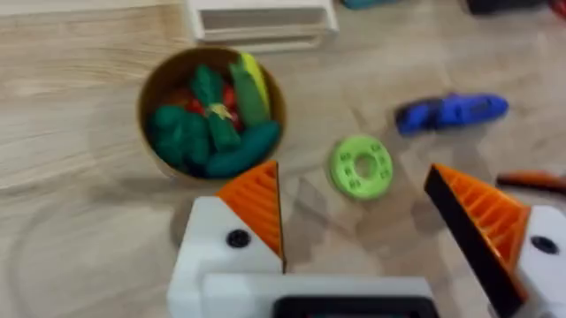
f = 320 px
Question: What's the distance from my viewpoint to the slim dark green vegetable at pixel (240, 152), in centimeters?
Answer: About 31.4 centimeters.

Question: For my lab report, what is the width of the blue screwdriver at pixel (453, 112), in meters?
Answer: About 0.050 meters.

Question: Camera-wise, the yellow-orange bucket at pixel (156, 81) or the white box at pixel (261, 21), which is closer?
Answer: The yellow-orange bucket.

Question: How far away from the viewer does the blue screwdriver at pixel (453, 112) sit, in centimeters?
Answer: About 47.6 centimeters.

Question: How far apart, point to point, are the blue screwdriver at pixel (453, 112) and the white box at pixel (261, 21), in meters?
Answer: About 0.306 meters.

